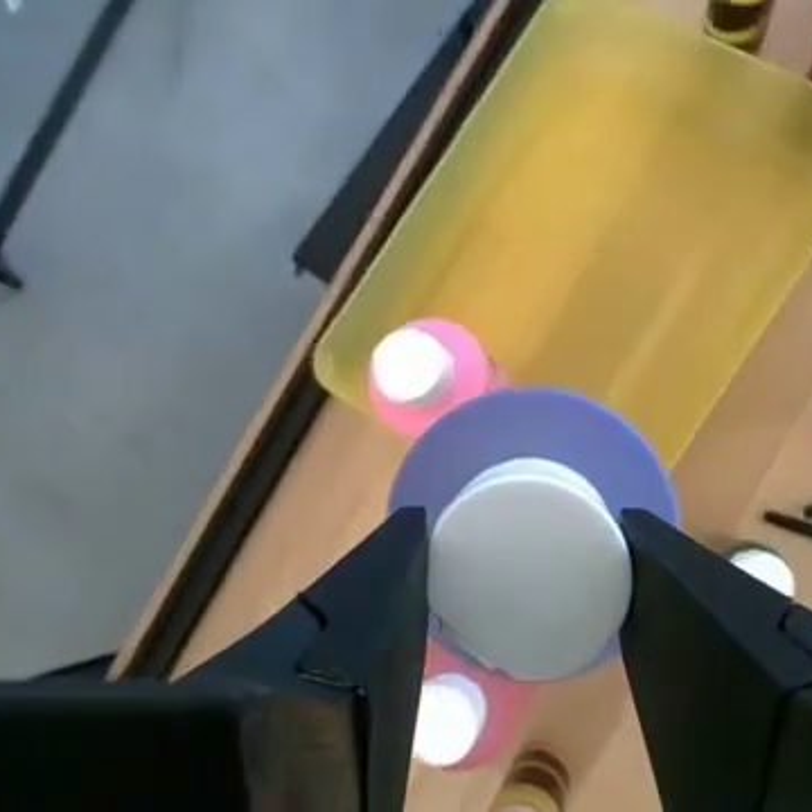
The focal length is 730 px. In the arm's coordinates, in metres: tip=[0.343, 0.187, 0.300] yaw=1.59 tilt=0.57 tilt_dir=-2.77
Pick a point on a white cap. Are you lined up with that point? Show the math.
White cap: at (526, 560)
Going straight down, the gripper lands at: (516, 540)
Offset right in the image ≈ 0.003 m
Offset up in the image ≈ -0.003 m
Image right, in the arm's axes = (cos(yaw), sin(yaw)) = (cos(1.59), sin(1.59)) = (-0.019, 1.000)
Image up, in the arm's axes = (-sin(yaw), cos(yaw)) = (-1.000, -0.019)
Move = offset right · image right + offset up · image up = 0.003 · (-0.019, 1.000) + (-0.003) · (-1.000, -0.019) = (0.003, 0.003) m
Target = tip + move = (0.343, 0.187) + (0.003, 0.003) = (0.346, 0.190) m
Distance to move = √(0.003² + 0.003²) = 0.004 m
Lined up (within 0.02 m)? 0.004 < 0.02, so yes
